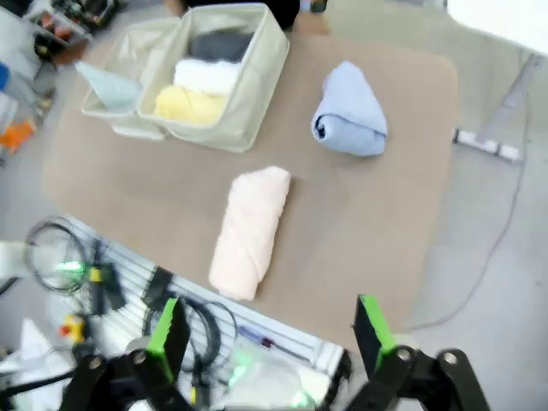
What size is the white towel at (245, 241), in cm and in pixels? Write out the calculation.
Physical size ~ 22.7 cm
Endpoints: (231, 297), (264, 168)
Apparent size = sqrt((264 - 231)**2 + (297 - 168)**2) = 133 px
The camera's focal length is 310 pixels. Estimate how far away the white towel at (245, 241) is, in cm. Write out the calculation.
Depth = focal length * physical size / apparent size = 310 * 22.7 / 133 = 52.9 cm
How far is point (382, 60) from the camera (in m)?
0.556
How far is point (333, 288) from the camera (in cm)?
52.7
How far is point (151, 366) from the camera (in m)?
0.089
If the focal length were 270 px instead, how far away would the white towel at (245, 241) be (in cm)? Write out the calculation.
Depth = focal length * physical size / apparent size = 270 * 22.7 / 133 = 46.1 cm
